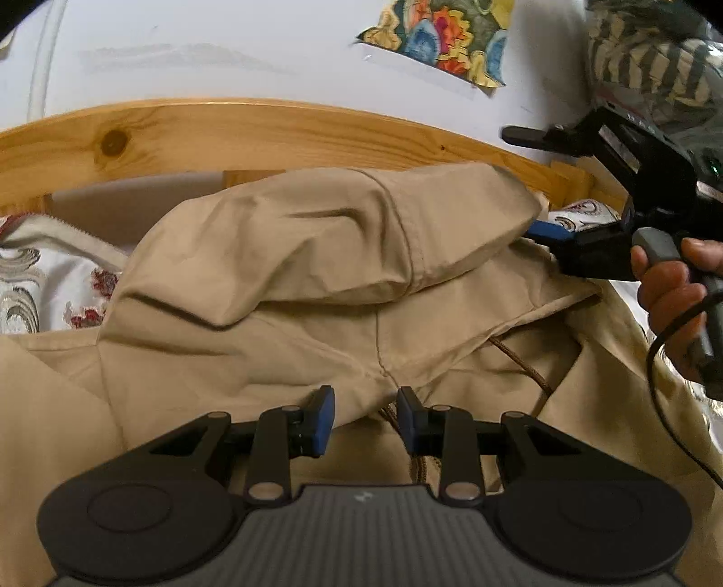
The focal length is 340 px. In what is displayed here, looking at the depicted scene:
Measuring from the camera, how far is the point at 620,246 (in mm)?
176

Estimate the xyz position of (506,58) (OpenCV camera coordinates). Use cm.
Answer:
(20.4, -36.6, 34.5)

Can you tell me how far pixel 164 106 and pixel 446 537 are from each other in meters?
0.266

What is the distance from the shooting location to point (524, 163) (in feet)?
1.213

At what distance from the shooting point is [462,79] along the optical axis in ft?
1.108

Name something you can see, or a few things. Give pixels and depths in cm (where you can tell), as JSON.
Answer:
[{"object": "brown drawstring", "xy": [534, 375]}, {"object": "striped garment", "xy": [651, 59]}, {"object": "patterned white bedcover", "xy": [40, 275]}, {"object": "large beige hooded jacket", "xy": [280, 289]}, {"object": "wooden bed frame rail", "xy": [253, 131], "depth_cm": 21.1}, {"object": "white wall", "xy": [225, 54], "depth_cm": 21.2}]

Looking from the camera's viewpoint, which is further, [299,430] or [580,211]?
[580,211]

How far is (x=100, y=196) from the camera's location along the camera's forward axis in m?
0.182

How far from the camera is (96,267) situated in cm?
17.1

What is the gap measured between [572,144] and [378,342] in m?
0.171

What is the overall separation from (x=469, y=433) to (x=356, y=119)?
0.834 ft

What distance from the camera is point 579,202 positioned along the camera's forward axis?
37.9cm

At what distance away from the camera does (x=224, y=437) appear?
82 millimetres

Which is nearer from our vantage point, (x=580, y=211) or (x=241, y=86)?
(x=241, y=86)

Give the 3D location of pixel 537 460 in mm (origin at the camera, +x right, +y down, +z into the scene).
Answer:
(40, 34, 65)

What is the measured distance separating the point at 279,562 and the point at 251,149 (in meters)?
0.248

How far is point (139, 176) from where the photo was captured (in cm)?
18.2

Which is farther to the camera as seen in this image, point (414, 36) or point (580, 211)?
point (580, 211)
